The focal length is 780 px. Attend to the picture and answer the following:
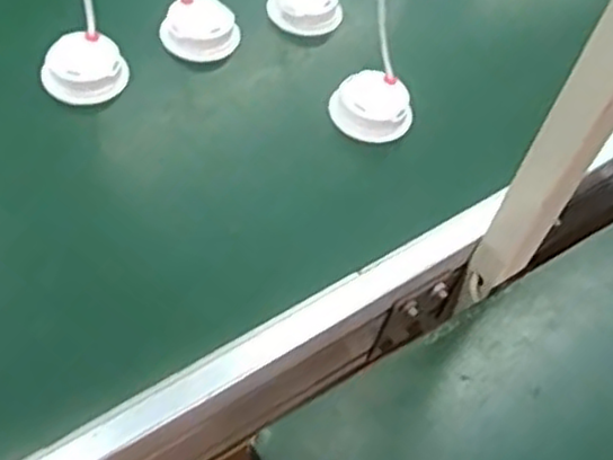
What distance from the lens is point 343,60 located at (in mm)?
745

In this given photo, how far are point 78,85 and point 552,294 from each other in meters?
0.42

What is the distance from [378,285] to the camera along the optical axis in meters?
0.58

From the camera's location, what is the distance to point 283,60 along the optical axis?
0.73 metres

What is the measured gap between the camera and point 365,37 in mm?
758

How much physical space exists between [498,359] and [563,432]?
68mm

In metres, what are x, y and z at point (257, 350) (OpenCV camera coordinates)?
(-0.034, 0.082, 0.534)

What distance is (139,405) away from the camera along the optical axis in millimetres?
501

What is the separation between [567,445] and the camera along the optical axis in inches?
22.02

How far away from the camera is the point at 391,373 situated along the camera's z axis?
1.890ft

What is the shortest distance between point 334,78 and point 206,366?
1.078ft

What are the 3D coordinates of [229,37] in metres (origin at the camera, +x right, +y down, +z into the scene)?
(-0.072, -0.176, 0.717)

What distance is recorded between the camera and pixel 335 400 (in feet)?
1.83

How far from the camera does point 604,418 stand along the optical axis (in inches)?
22.70

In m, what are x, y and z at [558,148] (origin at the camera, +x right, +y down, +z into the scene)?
(0.161, -0.053, 0.511)
